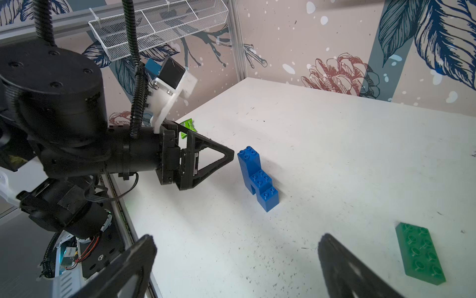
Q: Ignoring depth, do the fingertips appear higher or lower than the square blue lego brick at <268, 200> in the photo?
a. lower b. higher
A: a. lower
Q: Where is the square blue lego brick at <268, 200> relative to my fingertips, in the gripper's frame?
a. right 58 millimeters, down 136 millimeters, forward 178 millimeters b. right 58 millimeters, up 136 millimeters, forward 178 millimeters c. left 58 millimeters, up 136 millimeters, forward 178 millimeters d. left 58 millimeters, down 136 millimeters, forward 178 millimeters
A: a. right 58 millimeters, down 136 millimeters, forward 178 millimeters
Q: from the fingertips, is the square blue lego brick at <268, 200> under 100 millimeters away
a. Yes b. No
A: b. No
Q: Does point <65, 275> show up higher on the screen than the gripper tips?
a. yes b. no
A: b. no
